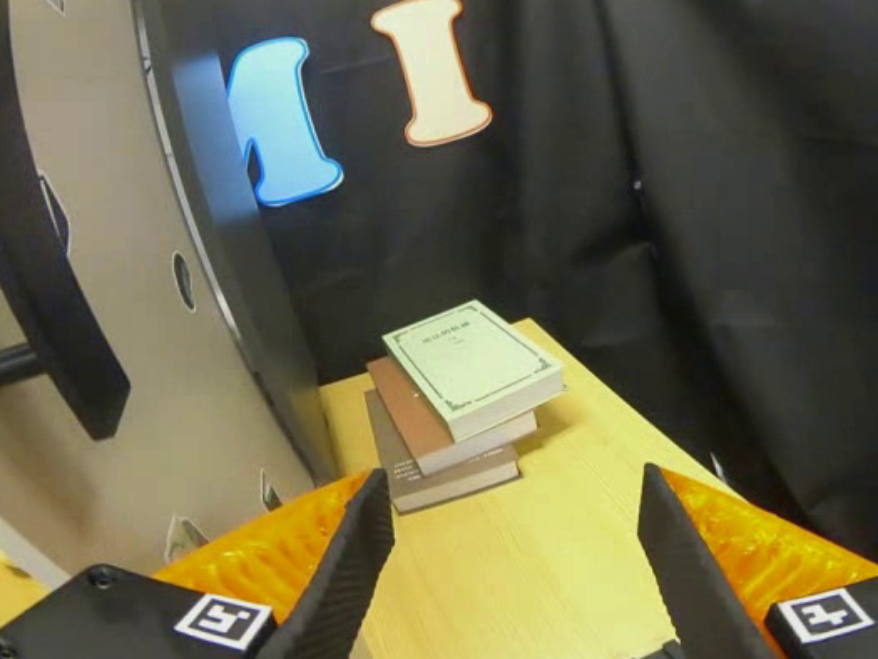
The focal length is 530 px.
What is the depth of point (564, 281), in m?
1.06
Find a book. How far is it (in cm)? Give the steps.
Pixel: (480, 372)
Edges: (418, 389), (528, 340)
Size in the image = sqrt((528 - 418)^2 + (389 - 340)^2) = 120 px
Actual size ≈ 16.5 cm
Depth = focal length * actual size / size in the image = 530 * 16.5 / 120 = 72.9 cm
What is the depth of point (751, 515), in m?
0.11
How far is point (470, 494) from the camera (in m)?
0.66
